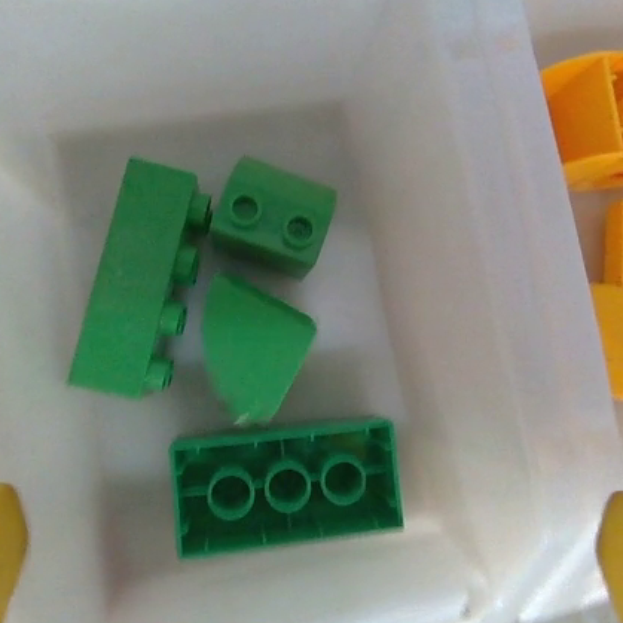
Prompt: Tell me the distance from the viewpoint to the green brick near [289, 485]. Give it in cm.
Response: around 16.7 cm

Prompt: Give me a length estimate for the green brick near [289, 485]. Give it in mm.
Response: around 62 mm

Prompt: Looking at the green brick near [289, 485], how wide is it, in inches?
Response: around 1.2 in

